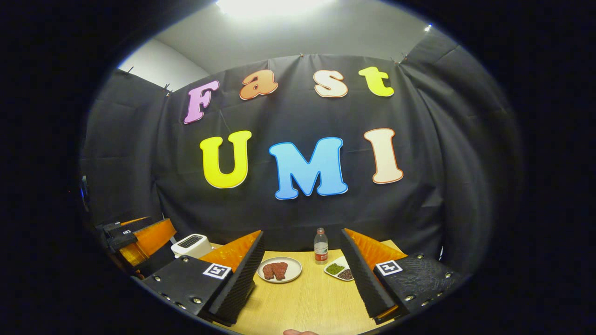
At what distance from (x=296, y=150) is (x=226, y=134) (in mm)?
413

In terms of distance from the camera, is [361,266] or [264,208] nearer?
[361,266]

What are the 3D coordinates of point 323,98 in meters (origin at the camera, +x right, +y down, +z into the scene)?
(0.127, -0.427, 0.680)

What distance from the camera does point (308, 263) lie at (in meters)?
0.574

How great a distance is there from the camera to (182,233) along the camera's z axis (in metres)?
0.633

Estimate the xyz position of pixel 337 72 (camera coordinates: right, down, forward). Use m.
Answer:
(0.228, -0.652, 0.671)

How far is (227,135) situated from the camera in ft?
2.431

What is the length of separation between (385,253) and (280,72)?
97.8 centimetres

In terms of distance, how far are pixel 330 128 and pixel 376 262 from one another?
68.9cm

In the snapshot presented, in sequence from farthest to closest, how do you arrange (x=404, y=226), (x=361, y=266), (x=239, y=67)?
(x=239, y=67)
(x=404, y=226)
(x=361, y=266)

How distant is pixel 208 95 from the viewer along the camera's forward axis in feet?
2.352

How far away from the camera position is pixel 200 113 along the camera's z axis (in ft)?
2.342

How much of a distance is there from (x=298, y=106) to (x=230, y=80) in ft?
1.758

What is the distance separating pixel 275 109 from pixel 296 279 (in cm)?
91.3

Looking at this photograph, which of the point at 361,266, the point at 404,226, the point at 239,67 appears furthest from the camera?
the point at 239,67

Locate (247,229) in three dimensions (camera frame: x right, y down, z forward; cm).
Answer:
(-28.3, 36.3, 72.4)

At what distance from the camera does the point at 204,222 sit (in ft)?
2.294

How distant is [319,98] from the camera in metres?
0.682

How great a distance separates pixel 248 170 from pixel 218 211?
32.6cm

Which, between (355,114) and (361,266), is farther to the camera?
(355,114)

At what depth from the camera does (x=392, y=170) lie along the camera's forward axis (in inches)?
25.21

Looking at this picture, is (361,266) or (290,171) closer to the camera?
(361,266)

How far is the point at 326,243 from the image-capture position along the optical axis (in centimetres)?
56.2
